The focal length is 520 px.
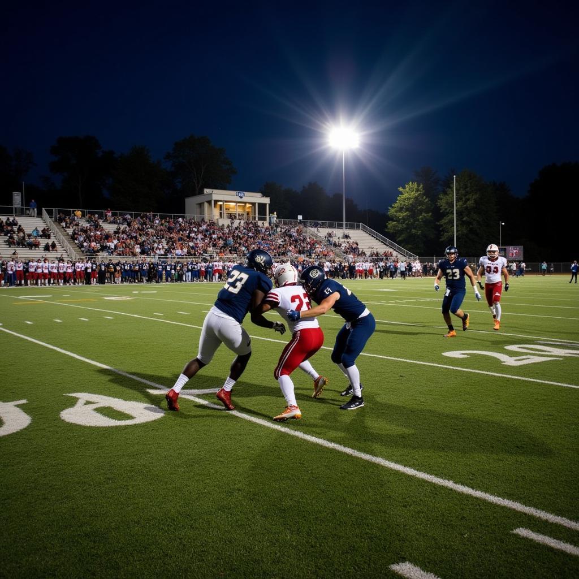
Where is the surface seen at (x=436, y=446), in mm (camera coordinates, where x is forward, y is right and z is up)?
(4520, 1274, -1367)

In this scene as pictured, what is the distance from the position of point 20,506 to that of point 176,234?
42.9 m

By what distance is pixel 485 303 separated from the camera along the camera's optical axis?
18.1 metres

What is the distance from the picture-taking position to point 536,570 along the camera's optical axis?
274 centimetres

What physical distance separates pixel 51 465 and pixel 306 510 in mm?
2154

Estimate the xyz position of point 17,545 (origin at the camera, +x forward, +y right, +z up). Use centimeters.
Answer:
(301, -158, -148)

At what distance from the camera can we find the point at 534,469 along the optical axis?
401 centimetres

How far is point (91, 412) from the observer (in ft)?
18.4

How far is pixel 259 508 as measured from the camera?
346cm

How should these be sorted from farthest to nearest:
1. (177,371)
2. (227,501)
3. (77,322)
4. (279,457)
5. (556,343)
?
1. (77,322)
2. (556,343)
3. (177,371)
4. (279,457)
5. (227,501)

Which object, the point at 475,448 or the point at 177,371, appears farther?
the point at 177,371

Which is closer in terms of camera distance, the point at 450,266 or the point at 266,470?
the point at 266,470

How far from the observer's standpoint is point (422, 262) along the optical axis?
190ft

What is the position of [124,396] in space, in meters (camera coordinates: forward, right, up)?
(6.30, -1.99, -1.29)

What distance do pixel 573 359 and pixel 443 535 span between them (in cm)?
624

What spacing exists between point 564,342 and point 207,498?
847cm

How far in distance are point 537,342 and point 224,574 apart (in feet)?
28.7

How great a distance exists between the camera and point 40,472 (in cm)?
403

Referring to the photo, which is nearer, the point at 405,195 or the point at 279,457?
the point at 279,457

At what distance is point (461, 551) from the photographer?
2928 mm

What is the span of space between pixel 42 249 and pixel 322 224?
33460 millimetres

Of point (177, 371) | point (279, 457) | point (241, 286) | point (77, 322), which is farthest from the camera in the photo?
point (77, 322)

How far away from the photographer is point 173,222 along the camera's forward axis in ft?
157
